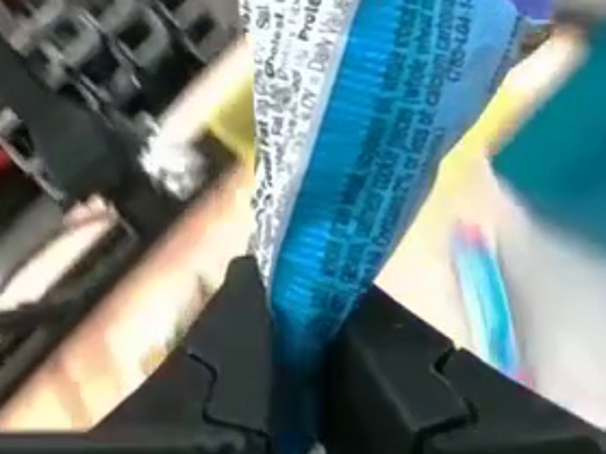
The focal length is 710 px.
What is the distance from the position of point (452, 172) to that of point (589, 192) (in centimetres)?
11.3

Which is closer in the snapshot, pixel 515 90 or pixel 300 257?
pixel 300 257

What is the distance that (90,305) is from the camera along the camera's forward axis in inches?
29.51

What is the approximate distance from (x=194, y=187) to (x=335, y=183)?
0.695 metres

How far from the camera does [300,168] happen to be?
8.3 centimetres

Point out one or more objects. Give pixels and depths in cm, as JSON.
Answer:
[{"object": "bar", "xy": [383, 14], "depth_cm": 7.5}]

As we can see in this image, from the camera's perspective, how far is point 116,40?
7.553 feet

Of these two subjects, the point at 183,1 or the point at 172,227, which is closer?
the point at 172,227

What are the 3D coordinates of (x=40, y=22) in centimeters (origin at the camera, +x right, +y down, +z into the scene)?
(-86.7, -67.2, 219.6)

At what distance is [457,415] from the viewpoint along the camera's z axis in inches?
2.52

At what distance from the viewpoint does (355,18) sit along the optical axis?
0.076 m

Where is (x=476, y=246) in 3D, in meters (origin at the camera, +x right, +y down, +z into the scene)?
(0.122, 0.013, 0.521)

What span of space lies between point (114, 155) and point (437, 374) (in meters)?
0.666

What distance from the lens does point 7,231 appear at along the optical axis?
2.732 m

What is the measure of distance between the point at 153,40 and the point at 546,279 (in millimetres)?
2095

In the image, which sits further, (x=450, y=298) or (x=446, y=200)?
(x=446, y=200)

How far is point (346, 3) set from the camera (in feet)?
0.249

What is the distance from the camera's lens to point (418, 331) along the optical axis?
0.082 metres
